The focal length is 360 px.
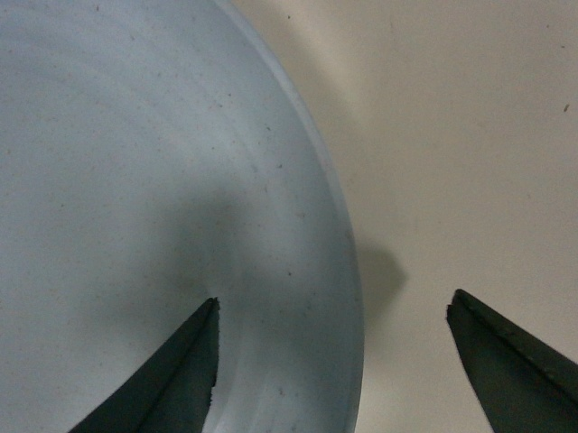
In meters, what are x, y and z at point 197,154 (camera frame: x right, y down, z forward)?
(-0.027, -0.020, 0.106)

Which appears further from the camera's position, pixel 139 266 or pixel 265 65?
pixel 139 266

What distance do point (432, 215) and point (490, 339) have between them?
0.04m

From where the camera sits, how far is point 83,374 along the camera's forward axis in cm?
10.7

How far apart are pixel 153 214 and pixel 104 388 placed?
0.179ft

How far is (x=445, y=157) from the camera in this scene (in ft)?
0.38

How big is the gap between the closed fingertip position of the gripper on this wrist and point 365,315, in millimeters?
23

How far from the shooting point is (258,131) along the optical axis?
3.84 inches

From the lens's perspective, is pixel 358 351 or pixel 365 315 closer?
pixel 358 351

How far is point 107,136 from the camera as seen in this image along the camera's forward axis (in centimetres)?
10.6

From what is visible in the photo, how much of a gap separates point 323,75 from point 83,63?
2.83 inches

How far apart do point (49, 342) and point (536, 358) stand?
0.13 metres

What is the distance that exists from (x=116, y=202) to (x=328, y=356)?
75mm

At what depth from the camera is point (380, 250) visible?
0.378ft

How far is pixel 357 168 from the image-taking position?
115 millimetres

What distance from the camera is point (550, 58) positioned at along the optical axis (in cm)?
11.8

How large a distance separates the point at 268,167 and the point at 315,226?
0.070 ft

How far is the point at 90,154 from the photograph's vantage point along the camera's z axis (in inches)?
4.18

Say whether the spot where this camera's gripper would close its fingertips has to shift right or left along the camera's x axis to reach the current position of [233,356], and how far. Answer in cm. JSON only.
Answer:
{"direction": "left", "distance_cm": 2.5}

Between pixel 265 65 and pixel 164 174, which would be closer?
pixel 265 65

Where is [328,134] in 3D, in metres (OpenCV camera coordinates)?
(0.012, -0.027, 0.114)

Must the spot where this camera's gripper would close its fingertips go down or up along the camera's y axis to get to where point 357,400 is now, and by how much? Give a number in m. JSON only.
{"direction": "down", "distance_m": 0.022}

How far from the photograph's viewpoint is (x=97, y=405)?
0.06 meters

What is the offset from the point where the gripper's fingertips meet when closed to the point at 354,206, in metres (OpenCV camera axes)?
(0.013, -0.027, 0.014)

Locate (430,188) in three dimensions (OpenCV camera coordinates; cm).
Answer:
(4.6, -1.1, 11.6)
